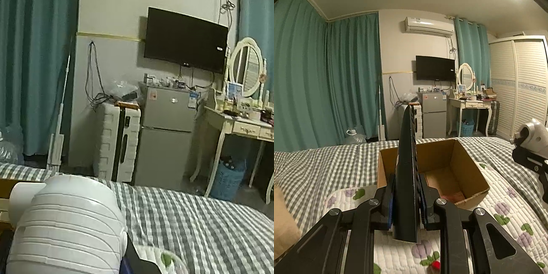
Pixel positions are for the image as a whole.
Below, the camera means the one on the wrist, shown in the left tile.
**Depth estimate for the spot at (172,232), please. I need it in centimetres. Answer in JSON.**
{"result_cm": 47.1}

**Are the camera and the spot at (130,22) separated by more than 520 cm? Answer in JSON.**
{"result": false}

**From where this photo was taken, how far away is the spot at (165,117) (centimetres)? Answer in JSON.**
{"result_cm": 194.8}

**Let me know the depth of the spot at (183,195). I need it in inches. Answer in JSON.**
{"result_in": 24.3}

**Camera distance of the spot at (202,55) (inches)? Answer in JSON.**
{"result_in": 86.0}

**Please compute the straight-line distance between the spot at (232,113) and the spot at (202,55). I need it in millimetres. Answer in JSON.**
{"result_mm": 556}

